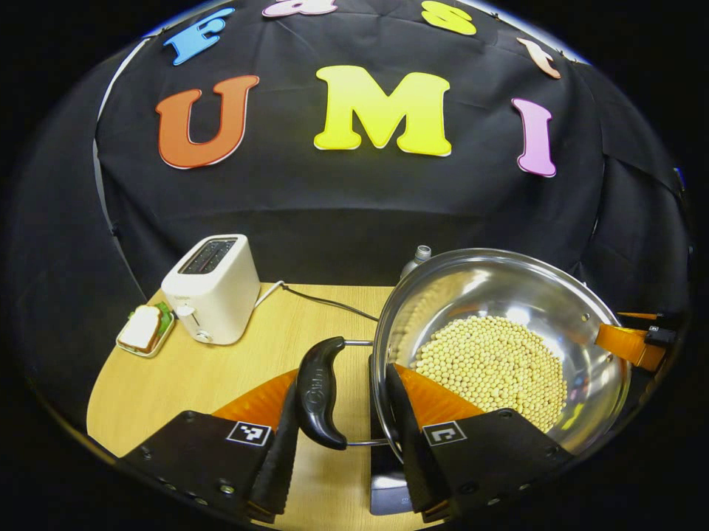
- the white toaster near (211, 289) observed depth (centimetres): 32.7
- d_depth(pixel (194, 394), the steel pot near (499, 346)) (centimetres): 9.1
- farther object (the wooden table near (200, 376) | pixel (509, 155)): pixel (509, 155)
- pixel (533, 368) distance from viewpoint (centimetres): 15.6
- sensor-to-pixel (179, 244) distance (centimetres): 57.6
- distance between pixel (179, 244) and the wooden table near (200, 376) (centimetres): 47.5
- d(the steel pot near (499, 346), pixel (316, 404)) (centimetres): 18.5
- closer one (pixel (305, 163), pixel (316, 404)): pixel (316, 404)
